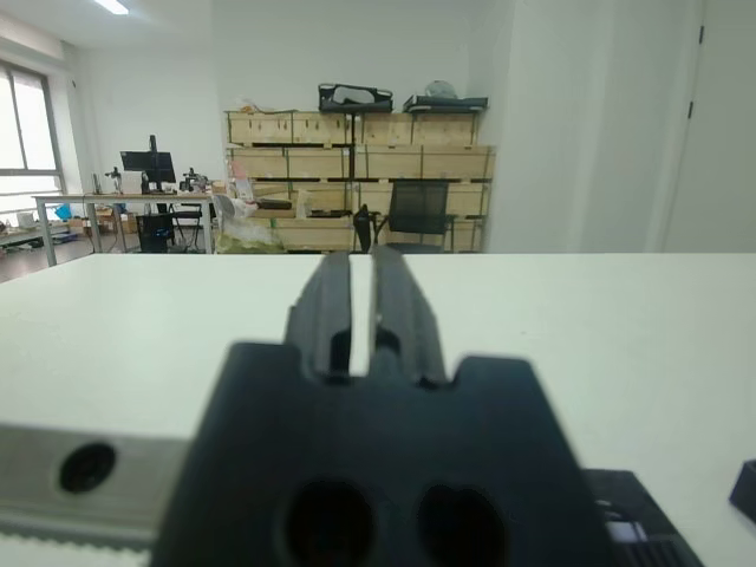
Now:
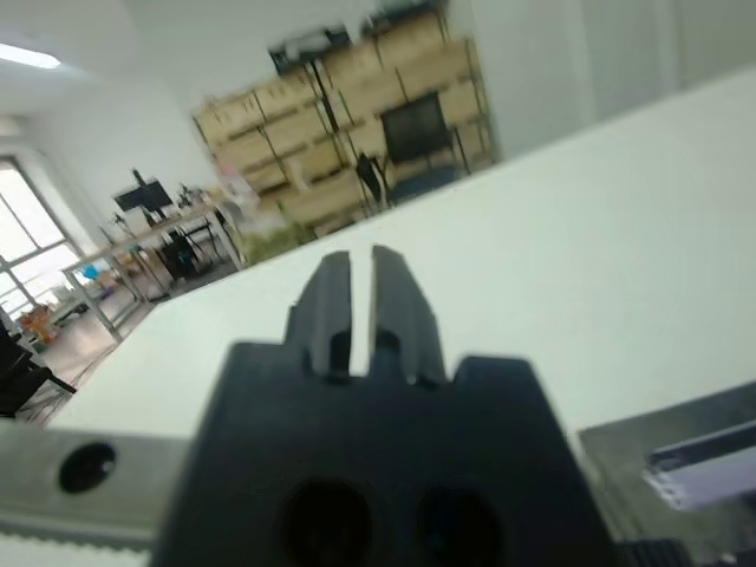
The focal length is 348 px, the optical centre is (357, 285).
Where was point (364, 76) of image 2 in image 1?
[393, 142]
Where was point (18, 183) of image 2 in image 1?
[37, 102]
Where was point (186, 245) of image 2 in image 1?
[169, 224]
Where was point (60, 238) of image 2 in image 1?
[52, 168]
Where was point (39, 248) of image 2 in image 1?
[26, 169]
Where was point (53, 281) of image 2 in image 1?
[23, 205]
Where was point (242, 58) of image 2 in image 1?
[294, 84]
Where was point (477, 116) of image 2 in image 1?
[476, 215]
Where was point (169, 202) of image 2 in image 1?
[172, 179]
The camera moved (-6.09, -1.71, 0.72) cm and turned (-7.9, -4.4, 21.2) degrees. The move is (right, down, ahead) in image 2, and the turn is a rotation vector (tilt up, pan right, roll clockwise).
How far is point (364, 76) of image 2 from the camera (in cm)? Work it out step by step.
Match in image 1: (393, 142)
Lens distortion: small
With the camera's turn undone = (393, 142) rotated by (7.9, 4.4, -21.2) degrees = (355, 73)
Disparity in x = 355 - 364 = -9 px, too small to triangulate
Depth ≈ 234.9 cm
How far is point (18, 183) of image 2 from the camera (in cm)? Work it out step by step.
Match in image 1: (37, 102)
Lens distortion: too large to triangulate
Depth ≈ 381.9 cm
